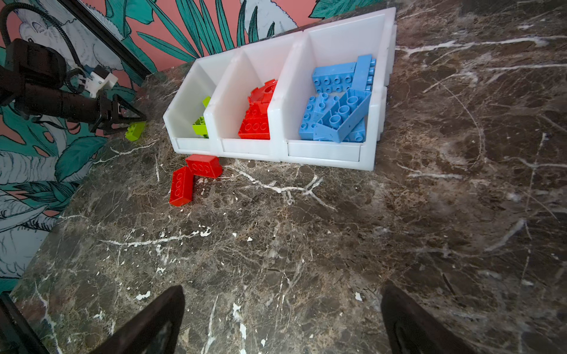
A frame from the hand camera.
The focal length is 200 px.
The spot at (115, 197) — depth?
18.6 inches.
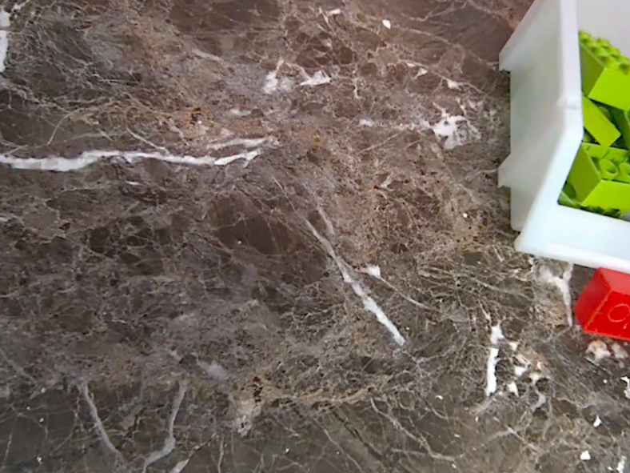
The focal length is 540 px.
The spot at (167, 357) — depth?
10.6 inches.
